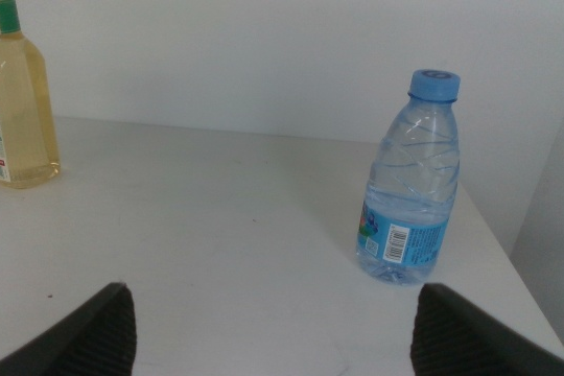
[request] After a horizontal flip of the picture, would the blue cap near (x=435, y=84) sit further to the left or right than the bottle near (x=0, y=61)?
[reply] left
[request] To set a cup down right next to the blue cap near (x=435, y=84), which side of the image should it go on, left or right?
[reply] right
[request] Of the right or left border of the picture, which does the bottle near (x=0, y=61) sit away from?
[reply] right
